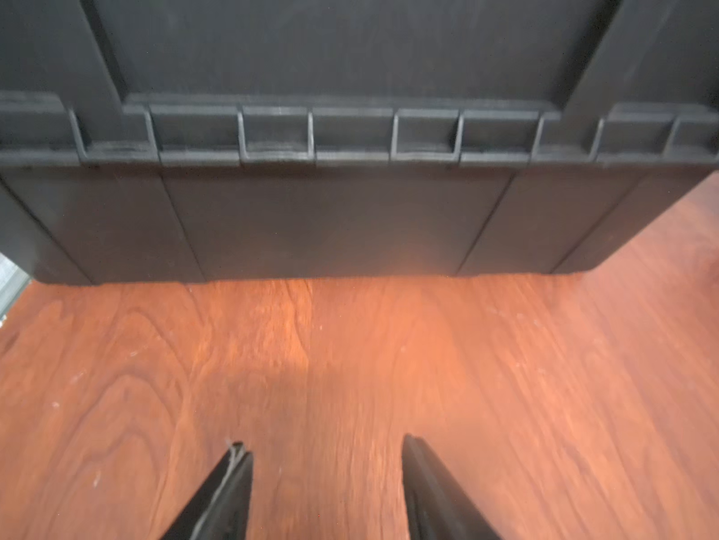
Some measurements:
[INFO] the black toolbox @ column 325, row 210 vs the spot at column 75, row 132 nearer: spot at column 75, row 132
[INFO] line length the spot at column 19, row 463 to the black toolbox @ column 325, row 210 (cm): 18.5
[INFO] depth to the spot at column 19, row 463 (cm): 12.7
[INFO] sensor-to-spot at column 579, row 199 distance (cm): 16.9
